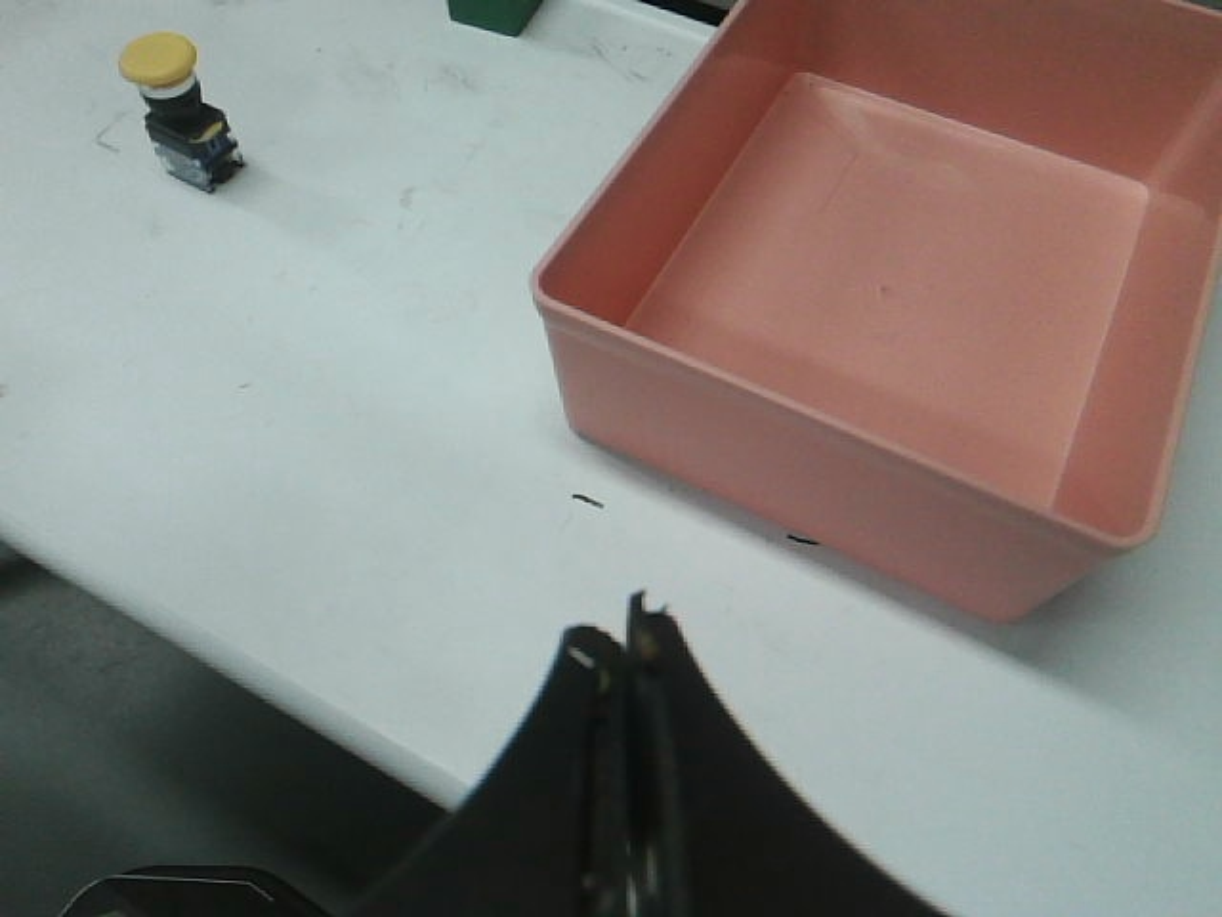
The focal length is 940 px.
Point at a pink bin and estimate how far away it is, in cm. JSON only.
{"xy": [884, 291], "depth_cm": 49.2}
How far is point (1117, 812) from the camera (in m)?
0.358
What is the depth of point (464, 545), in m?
0.416
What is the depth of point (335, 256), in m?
0.505
